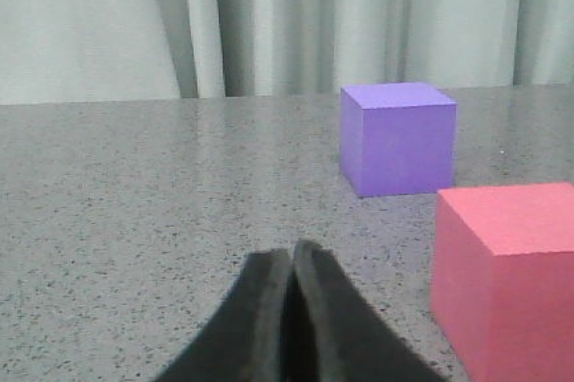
Along the horizontal axis of the image, is the pink-red cube at pixel [540, 285] left or right of the purple cube at pixel [398, 126]?
right

Is a gripper opening of 10 centimeters wide enough to fit around the purple cube at pixel [398, 126]? (yes/no)
Yes

With respect to the picture, does the pink-red cube at pixel [540, 285] head down or up to reach the purple cube at pixel [398, 126]?
up

